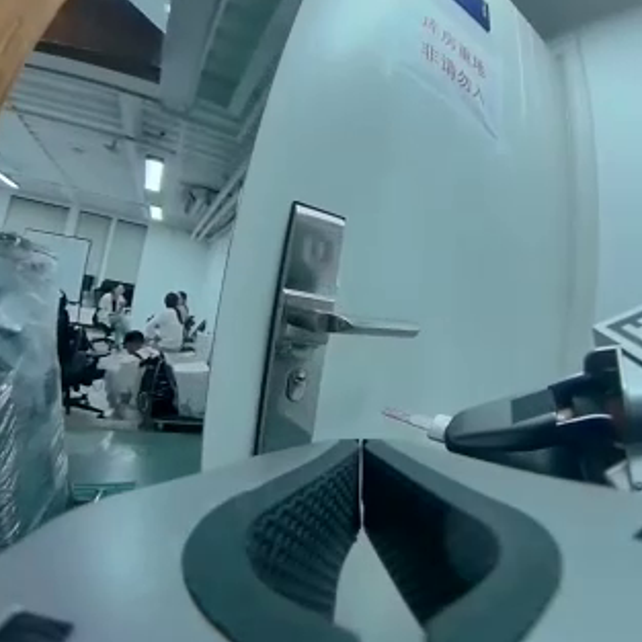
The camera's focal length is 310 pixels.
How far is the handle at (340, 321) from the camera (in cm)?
35.5
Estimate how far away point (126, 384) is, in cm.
203.9
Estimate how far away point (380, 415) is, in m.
0.425
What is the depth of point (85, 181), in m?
3.205
